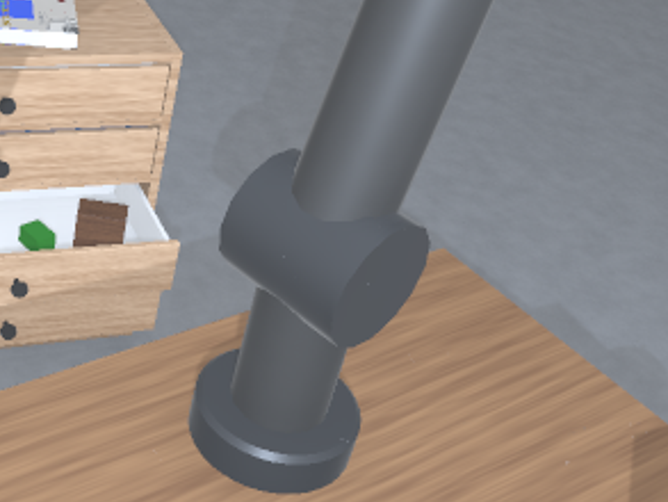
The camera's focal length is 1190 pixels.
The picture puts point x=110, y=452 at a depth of 75.0 cm.
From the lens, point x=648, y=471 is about 86.9 cm away.
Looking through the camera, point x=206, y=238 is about 249.7 cm away.
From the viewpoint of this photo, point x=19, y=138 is 180.5 cm away.
